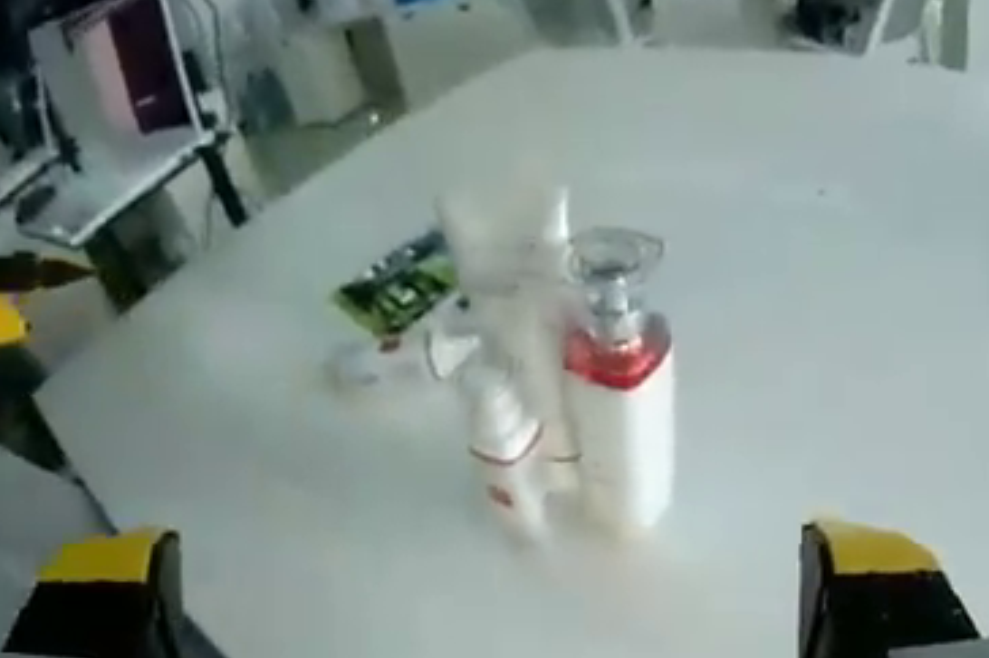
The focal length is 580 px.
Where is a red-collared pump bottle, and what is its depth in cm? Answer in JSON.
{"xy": [620, 343], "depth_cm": 21.4}
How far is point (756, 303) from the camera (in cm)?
40.7
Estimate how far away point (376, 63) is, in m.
3.572
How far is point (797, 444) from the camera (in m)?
0.297
